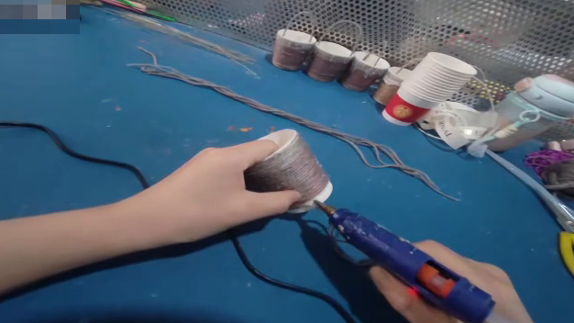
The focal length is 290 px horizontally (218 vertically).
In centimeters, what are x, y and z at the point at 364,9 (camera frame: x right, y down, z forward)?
(22.8, -58.6, 74.2)

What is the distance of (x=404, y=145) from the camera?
0.417 meters

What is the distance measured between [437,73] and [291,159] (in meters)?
0.290

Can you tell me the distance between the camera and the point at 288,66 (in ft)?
1.594

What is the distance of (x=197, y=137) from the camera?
31.2cm

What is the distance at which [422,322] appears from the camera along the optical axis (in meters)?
0.187

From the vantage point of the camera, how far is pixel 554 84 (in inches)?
14.77

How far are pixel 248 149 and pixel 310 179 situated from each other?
2.57 inches

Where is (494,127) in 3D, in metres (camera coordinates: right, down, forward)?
(0.318, -0.070, 0.430)

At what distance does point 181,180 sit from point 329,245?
0.155m

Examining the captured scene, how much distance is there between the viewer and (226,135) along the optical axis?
32.7 cm

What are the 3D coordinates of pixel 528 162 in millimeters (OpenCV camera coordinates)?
(408, -1, 488)

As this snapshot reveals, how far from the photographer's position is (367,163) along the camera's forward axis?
0.363m

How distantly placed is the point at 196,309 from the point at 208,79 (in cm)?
33.8

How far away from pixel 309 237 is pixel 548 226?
1.060ft

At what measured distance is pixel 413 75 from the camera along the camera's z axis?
1.291 feet

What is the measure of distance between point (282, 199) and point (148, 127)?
188 millimetres

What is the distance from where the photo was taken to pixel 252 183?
227mm
